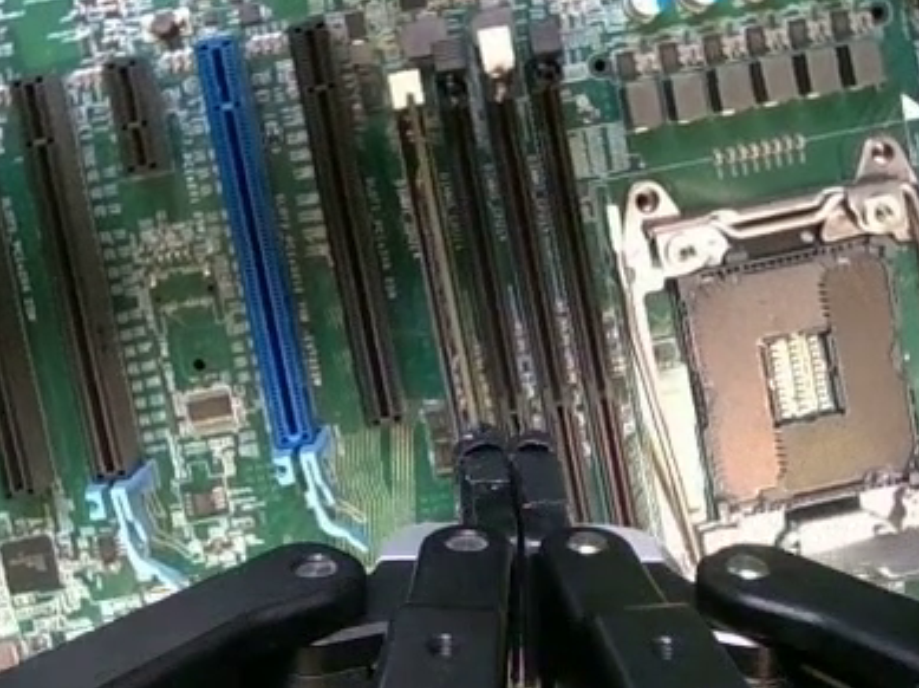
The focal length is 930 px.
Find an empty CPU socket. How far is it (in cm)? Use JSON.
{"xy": [790, 377], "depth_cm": 21.4}
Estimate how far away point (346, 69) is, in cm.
20.9
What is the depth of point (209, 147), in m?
0.210
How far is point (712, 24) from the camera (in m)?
0.212
